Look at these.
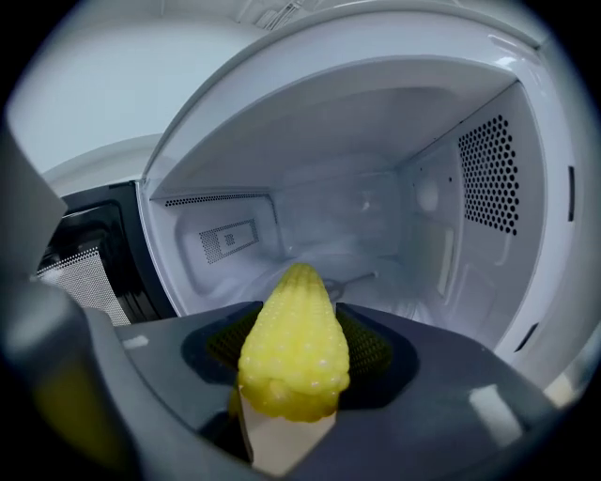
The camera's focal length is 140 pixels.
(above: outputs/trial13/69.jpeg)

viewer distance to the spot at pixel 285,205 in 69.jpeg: 36.6 centimeters
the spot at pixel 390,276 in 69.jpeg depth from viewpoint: 20.3 centimeters
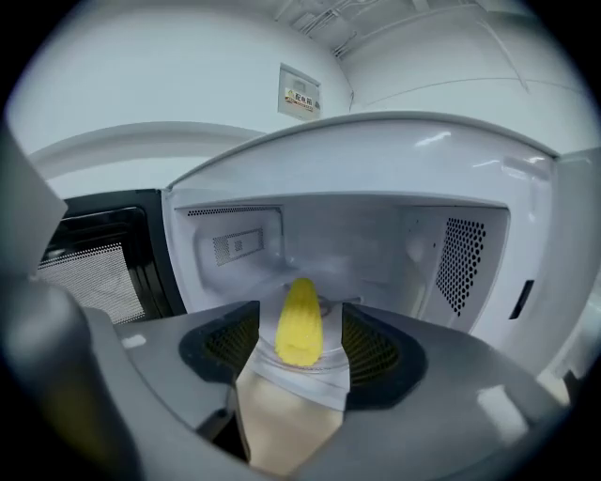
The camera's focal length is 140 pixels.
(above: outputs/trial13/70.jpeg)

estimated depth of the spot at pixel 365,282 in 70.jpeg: 29.5 centimeters
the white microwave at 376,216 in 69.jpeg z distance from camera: 28.2 centimeters
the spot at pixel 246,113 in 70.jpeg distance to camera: 71.3 centimeters
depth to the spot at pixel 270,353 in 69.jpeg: 5.8 centimeters
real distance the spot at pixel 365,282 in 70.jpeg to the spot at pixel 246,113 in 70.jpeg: 111.2 centimeters
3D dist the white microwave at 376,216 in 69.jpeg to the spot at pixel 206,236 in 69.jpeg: 32.7 centimeters
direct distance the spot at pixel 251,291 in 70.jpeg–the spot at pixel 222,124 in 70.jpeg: 93.8 centimeters
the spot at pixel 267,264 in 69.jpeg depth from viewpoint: 32.5 centimeters
